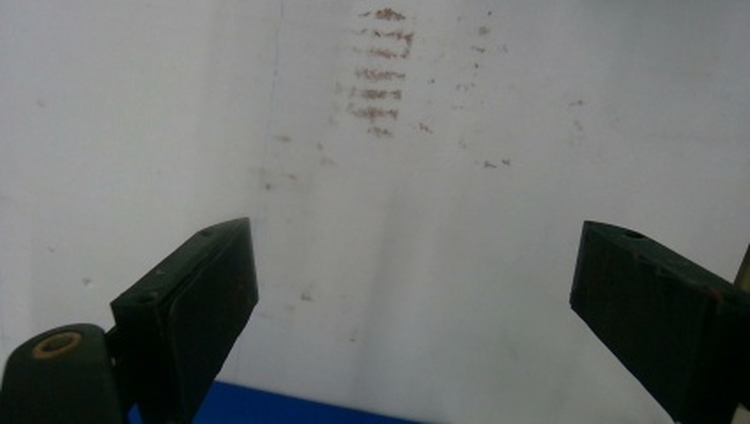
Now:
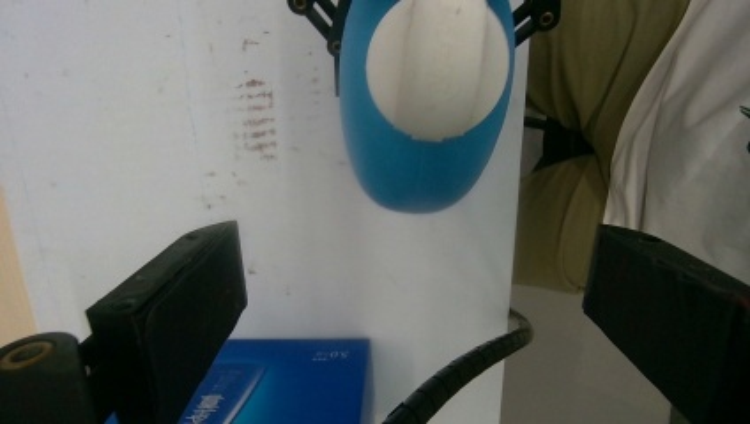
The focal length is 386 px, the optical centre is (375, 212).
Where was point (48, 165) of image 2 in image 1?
[41, 72]
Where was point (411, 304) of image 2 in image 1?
[529, 393]
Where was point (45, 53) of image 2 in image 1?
out of view
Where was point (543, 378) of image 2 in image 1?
out of view
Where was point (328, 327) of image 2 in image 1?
[396, 400]
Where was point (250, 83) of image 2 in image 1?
[382, 14]
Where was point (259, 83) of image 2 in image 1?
[396, 17]
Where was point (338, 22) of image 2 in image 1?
moved
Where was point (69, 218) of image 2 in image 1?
[54, 158]
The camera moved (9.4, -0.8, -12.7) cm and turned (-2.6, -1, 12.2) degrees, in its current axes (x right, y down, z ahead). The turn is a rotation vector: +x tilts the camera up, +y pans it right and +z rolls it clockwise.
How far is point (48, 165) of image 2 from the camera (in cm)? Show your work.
Same point in image 1: (41, 72)
Lens distortion: small
Without the rotation = (41, 72) rotated by (2.6, 1, -12.2) degrees = (25, 128)
Parallax in y = 128 - 165 = -37 px
Pixels from centre = 128 - 212 = -84 px
Depth = (focal length * move down - pixels from centre * move ahead) / parallax = (386 * (-0.8) - (-84) * (-12.7)) / (-37) = (-308.8 - 1066.8) / (-37) = -1375.6 / (-37) = 37.2 cm
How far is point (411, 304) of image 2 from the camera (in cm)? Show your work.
Same point in image 1: (529, 393)
Lens distortion: small
Without the rotation = (529, 393) rotated by (2.6, 1, -12.2) degrees = (567, 337)
Parallax in x = 567 - 411 = 156 px
Pixels from centre = 567 - 375 = 192 px
Depth = (focal length * move right - pixels from centre * move ahead) / parallax = (386 * 9.4 - 192 * (-12.7)) / 156 = (3628.4 - (-2438.4)) / 156 = 6066.8 / 156 = 38.9 cm
